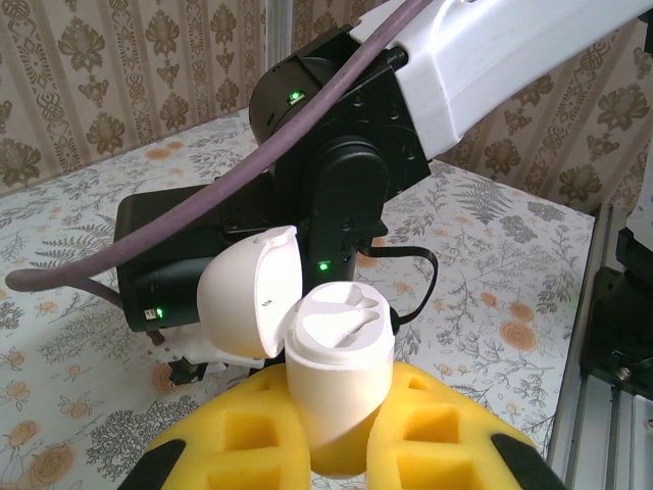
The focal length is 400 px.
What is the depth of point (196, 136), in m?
0.740
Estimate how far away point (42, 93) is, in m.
0.562
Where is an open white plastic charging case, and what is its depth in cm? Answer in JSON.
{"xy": [337, 351], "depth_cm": 6.7}
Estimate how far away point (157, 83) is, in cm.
70.8
